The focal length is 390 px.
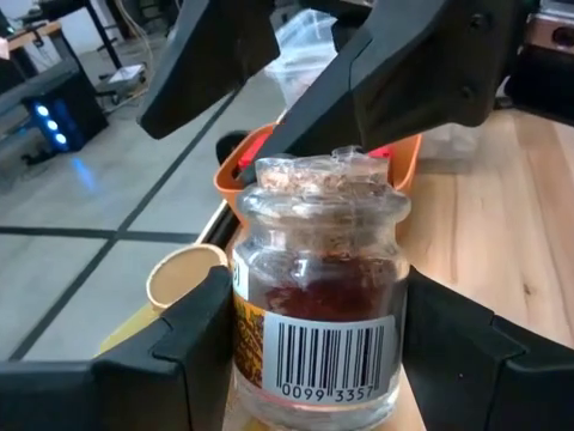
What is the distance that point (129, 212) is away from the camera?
2.278 m

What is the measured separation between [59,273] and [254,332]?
2240 mm

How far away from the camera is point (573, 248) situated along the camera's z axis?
0.350m

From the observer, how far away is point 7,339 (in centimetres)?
167.0

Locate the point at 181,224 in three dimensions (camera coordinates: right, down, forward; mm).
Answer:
(-565, 48, 2048)

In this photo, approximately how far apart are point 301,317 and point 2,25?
4.215 meters

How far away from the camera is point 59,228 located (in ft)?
7.666

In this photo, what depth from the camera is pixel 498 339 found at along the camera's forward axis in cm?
6.5

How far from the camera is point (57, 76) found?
3.283 meters

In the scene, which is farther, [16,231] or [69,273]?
[16,231]

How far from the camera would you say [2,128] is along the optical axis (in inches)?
129.91

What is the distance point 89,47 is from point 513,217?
5.550m

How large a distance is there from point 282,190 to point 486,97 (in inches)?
3.07

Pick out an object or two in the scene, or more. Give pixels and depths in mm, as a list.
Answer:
- jar (317, 287): 77 mm

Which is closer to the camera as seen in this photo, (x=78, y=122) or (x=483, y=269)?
(x=483, y=269)

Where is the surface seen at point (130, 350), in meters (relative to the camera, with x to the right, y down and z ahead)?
(-0.025, 0.021, 0.060)

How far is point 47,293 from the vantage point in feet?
6.087

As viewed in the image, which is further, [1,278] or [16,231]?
[16,231]
